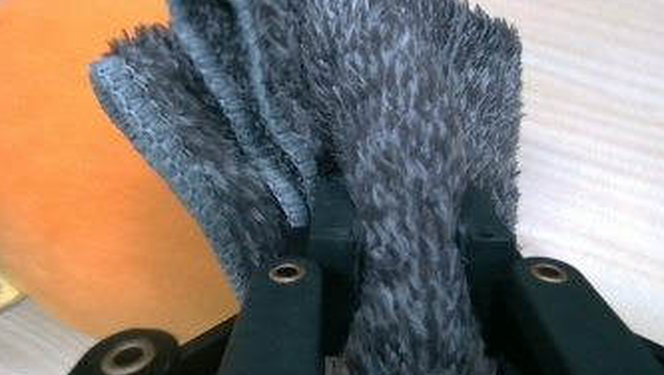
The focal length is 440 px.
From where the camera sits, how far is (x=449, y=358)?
0.223ft

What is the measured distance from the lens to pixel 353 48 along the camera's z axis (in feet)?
0.294

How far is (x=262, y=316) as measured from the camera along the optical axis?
0.062 meters

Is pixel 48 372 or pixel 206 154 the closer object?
pixel 206 154

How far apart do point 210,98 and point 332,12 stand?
33 millimetres

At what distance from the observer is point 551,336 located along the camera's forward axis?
0.182ft

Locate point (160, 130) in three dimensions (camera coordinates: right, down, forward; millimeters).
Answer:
(-34, -11, 87)

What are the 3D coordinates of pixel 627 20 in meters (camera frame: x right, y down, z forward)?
(0.175, -0.099, 0.243)

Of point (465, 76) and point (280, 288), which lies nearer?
point (280, 288)

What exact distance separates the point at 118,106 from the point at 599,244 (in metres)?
0.189

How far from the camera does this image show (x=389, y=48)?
0.288 feet

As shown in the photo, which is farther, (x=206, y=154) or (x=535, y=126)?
(x=535, y=126)

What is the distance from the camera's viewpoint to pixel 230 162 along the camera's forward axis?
0.301ft

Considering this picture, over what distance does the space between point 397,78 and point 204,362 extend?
61mm

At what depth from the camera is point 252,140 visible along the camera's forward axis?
0.307 ft

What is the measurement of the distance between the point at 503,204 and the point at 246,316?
71mm

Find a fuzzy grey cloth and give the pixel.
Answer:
(371, 86)

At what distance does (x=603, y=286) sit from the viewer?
0.173 meters
